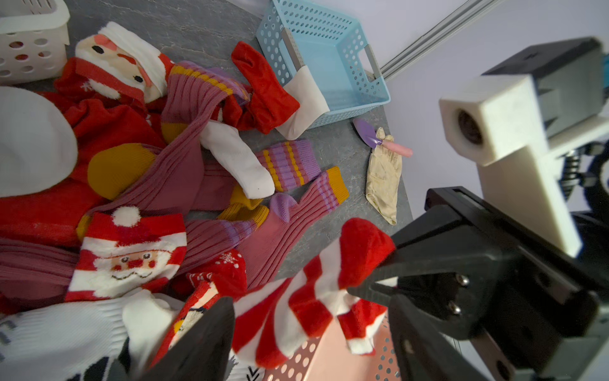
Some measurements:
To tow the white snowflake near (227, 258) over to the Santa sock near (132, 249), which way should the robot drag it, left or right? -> Left.
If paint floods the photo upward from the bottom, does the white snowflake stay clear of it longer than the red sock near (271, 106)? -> No.
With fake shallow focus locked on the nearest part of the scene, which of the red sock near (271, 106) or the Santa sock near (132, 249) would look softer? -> The red sock.
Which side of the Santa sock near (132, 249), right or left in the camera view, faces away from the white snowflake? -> Left.
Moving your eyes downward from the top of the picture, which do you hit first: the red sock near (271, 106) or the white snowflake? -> The red sock.
